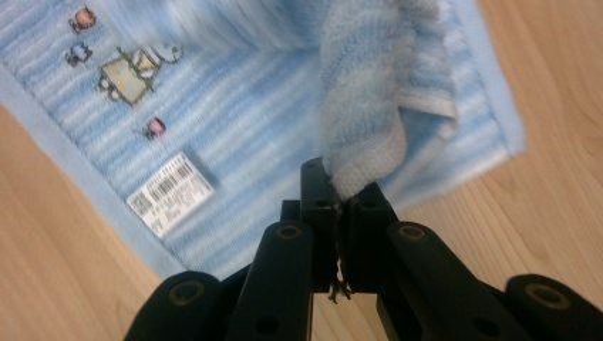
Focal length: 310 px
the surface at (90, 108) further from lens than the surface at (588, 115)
no
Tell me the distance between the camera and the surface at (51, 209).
From where the picture was taken, the surface at (51, 209) is about 15.5 cm away.
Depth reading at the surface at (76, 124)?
The surface at (76, 124) is at a depth of 15.2 cm.
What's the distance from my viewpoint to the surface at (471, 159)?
From the lens, the surface at (471, 159) is about 17.7 cm away.
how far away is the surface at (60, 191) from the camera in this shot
The surface at (60, 191) sits 15.4 cm from the camera.
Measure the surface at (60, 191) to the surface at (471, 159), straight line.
The surface at (471, 159) lies at a distance from the surface at (60, 191) of about 22.1 cm.
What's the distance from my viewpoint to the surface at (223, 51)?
The surface at (223, 51) lies at roughly 15.5 cm from the camera.
